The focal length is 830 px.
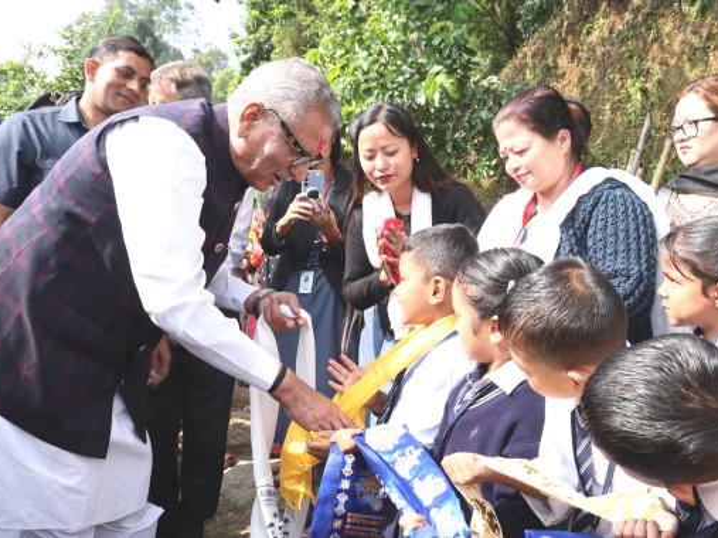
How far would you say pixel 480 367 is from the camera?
2.37 metres

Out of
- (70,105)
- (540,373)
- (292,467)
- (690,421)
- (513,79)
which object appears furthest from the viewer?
(513,79)

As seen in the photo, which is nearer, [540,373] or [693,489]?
[693,489]

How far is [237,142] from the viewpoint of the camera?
2401mm

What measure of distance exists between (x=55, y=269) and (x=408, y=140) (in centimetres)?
191

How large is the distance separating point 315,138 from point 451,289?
70 cm

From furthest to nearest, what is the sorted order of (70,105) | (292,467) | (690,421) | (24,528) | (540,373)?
1. (70,105)
2. (292,467)
3. (24,528)
4. (540,373)
5. (690,421)

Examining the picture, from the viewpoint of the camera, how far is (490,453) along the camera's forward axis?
2.07 metres

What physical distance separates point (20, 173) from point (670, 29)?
5172mm

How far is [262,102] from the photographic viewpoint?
2.38 metres

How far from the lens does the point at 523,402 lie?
6.88 ft

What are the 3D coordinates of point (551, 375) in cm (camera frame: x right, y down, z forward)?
(45, 25, 190)

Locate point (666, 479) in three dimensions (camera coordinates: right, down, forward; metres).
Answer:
(0.55, 0.38, 1.46)

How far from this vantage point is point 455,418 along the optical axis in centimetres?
223

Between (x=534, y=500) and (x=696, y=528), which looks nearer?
(x=696, y=528)

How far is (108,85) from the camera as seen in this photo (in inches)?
144

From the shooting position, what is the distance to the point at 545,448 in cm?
193

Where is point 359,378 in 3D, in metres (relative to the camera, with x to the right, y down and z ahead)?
(0.00, 0.36, 2.75)

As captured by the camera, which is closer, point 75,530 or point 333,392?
point 75,530

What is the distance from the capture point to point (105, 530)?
2.51 metres

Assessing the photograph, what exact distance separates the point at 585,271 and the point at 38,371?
146 cm

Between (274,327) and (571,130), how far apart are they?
1.25 metres

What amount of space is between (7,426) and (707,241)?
199cm
